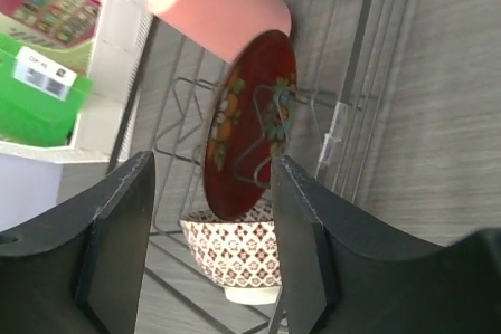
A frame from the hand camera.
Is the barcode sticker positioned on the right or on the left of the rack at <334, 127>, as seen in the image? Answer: left
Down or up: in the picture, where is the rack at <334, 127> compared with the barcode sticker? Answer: down
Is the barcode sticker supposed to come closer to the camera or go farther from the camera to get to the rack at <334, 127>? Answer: closer
